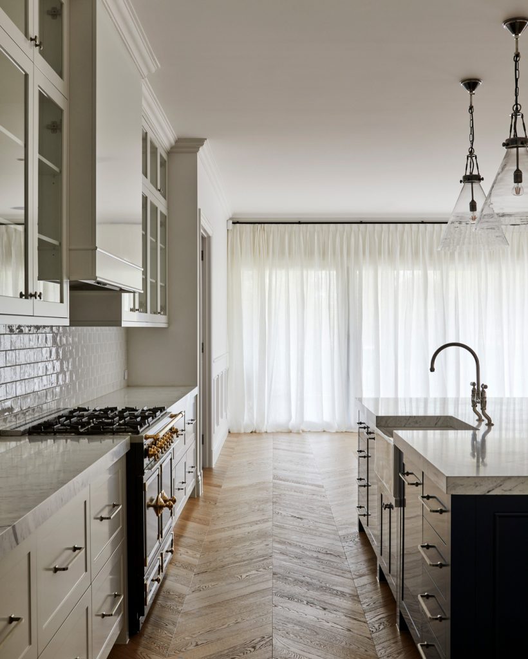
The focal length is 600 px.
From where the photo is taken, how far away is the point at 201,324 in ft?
17.6

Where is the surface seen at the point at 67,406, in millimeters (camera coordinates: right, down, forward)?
(-1051, 412, 3215)

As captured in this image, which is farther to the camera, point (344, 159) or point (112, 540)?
point (344, 159)

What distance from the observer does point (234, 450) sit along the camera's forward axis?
6297 mm

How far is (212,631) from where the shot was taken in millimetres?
2600

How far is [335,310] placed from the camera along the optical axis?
291 inches

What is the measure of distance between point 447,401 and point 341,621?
4.90ft

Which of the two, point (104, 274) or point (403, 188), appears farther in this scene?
point (403, 188)

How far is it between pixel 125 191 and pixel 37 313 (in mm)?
1008

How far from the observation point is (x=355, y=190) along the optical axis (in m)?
6.23

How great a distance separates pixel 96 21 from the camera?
2.36m

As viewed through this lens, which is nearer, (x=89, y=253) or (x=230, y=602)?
(x=89, y=253)

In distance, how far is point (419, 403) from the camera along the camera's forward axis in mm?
3600

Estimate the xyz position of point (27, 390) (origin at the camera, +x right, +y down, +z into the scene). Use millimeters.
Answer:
(-1061, 276, 2689)

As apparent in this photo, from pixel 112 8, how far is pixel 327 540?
3086 mm

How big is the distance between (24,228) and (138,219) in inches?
48.3

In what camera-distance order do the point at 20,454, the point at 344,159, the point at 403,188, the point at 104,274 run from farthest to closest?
1. the point at 403,188
2. the point at 344,159
3. the point at 104,274
4. the point at 20,454

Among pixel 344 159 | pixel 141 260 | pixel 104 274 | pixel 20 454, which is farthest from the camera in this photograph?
pixel 344 159

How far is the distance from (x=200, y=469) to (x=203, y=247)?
2037mm

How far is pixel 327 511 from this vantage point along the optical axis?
14.1 ft

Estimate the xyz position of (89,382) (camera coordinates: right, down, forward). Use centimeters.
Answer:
(-105, 32, 361)

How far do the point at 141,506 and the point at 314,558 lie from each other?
1339 millimetres

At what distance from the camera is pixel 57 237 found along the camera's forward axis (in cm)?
224
